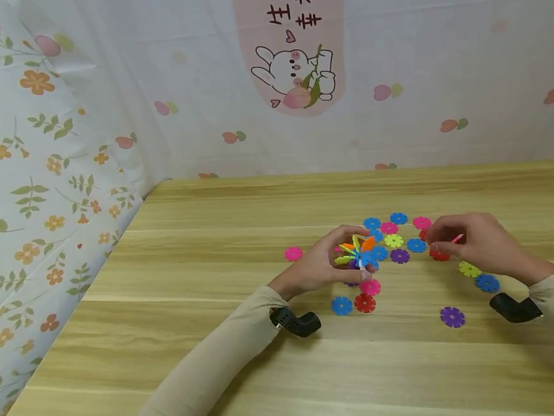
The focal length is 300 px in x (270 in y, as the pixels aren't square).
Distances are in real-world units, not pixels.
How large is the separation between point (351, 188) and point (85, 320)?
0.55 metres

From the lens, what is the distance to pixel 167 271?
0.57 m

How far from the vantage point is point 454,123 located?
0.56 meters

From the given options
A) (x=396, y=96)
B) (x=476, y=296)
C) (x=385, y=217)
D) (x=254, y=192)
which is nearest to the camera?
(x=476, y=296)

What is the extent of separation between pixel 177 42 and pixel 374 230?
496mm

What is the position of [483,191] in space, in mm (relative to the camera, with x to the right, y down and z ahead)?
(419, -38, 583)

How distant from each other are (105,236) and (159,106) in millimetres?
311

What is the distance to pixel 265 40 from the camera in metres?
0.49

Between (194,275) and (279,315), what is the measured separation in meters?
0.21

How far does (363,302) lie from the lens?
1.527ft

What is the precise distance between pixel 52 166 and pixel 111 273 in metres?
0.23

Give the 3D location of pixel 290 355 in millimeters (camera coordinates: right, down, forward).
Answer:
(20, 231, 432)

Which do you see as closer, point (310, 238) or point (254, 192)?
point (310, 238)

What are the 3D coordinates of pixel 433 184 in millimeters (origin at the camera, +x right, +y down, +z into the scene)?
(334, -55, 618)

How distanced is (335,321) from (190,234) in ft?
1.14

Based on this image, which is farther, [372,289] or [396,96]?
[396,96]

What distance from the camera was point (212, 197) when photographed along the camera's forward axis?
0.71 meters

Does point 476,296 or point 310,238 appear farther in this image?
point 310,238

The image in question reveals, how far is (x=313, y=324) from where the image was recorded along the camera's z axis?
0.41m

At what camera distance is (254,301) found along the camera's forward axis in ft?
1.30

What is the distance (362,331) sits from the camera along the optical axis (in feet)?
1.42

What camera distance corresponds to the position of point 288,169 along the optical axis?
2.361 feet

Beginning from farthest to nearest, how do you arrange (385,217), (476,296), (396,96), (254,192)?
(254,192) > (385,217) > (396,96) > (476,296)
